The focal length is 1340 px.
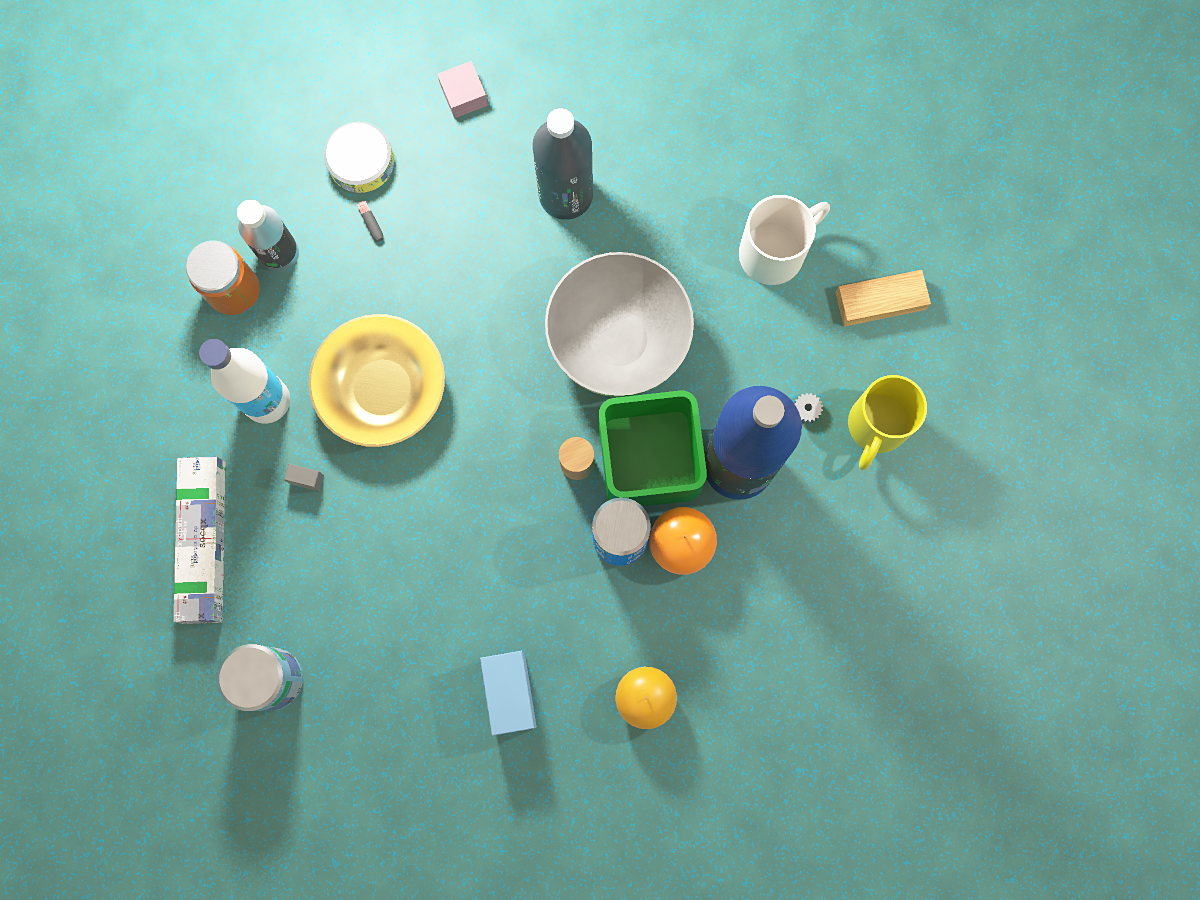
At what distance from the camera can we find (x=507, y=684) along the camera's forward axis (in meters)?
1.55

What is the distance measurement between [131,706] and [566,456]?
1.964 feet

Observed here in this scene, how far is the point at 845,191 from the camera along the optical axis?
67.80 inches

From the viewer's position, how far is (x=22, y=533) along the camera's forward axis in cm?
164.3

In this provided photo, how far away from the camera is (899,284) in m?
1.67

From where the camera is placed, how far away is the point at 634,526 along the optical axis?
1.52m

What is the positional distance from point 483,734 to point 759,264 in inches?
25.86

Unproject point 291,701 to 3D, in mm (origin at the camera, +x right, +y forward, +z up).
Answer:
(-366, 1593, -298)

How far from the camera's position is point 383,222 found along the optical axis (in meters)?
1.72

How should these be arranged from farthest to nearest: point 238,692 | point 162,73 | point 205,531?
point 162,73, point 205,531, point 238,692

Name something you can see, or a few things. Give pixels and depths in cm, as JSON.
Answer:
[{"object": "plug", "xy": [370, 221], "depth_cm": 170.2}, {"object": "mug", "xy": [888, 414], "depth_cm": 166.4}]

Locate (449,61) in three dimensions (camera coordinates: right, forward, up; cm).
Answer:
(-19.7, 175.7, 50.8)

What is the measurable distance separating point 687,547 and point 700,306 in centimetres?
32.2

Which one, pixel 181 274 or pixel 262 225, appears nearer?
pixel 262 225

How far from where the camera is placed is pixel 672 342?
1661mm

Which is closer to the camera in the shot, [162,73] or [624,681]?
[624,681]

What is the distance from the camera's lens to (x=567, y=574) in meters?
1.63

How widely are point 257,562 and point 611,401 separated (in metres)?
0.47
